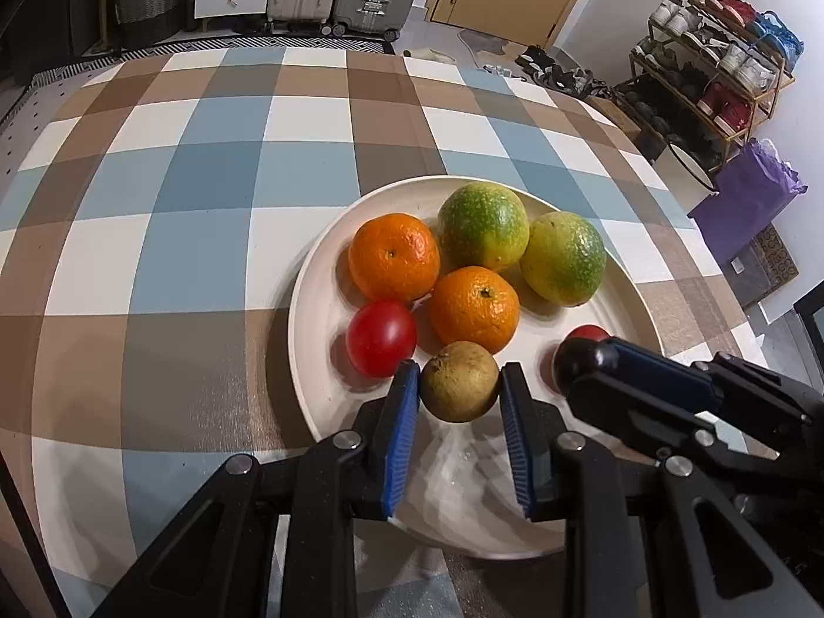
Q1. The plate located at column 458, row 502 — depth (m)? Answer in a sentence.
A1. In camera coordinates, the plate located at column 458, row 502 has a depth of 0.129 m.

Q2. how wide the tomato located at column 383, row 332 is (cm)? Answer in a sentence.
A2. The width of the tomato located at column 383, row 332 is 2.8 cm.

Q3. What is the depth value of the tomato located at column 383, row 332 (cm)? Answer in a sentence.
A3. The tomato located at column 383, row 332 sits 13.7 cm from the camera.

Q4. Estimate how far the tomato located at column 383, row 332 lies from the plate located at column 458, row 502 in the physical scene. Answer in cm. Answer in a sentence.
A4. distance from the plate located at column 458, row 502 to the tomato located at column 383, row 332 is roughly 7.8 cm

